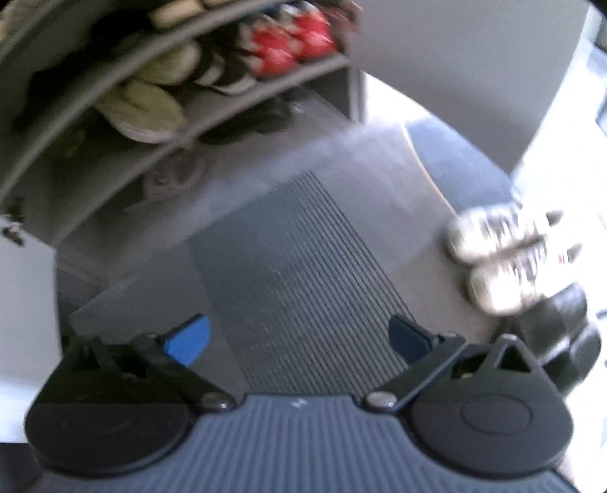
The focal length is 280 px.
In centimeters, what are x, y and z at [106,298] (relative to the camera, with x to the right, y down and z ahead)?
(-44.6, 10.3, 53.2)

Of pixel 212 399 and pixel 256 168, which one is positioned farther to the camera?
pixel 256 168

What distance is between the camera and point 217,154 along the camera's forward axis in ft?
2.09

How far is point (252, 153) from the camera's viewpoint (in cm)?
61.9

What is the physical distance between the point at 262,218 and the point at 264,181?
0.302 ft

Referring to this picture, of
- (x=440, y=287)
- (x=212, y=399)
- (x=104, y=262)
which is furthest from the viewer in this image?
(x=104, y=262)

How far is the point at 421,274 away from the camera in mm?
452

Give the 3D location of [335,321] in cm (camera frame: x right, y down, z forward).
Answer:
(5.5, 10.9, 44.8)

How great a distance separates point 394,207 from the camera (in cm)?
51.4

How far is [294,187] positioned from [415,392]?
1.738ft

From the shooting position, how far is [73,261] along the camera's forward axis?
1.641ft

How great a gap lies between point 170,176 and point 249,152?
0.20 m

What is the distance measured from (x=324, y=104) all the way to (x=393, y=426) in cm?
73.9

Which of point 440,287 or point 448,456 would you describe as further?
point 440,287

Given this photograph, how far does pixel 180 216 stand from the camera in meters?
0.58

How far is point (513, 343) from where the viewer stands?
2.88 inches

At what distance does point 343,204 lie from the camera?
20.92 inches

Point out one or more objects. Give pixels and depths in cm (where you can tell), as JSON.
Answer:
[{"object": "ribbed grey mat", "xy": [300, 273], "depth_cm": 49.0}, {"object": "white sneakers", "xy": [505, 258]}, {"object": "pale green shoe", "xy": [144, 106], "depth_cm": 36.4}, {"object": "grey wall panel", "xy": [455, 57]}, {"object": "grey shoe rack", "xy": [114, 125], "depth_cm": 35.3}]
